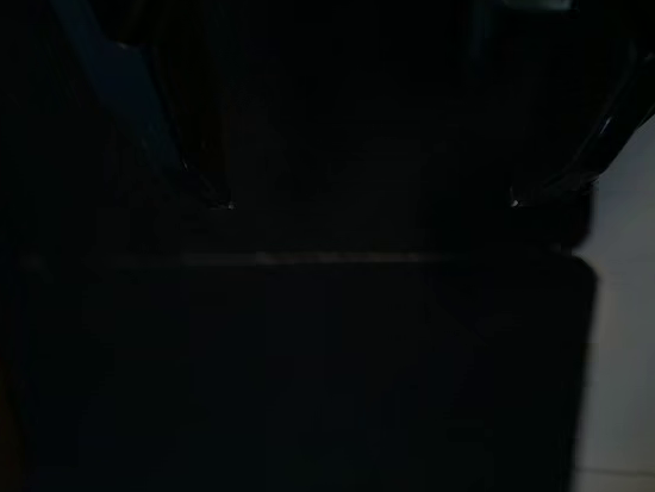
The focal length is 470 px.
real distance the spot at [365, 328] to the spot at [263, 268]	17.8 cm
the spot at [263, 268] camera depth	71.9 cm
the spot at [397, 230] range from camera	67.1 cm
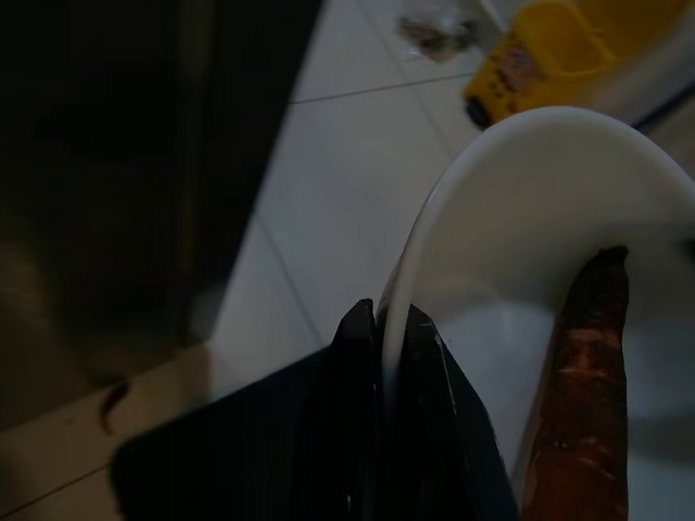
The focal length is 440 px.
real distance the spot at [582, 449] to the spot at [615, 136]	8.4 cm
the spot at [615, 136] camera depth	11.7 cm
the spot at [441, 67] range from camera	114.7 cm
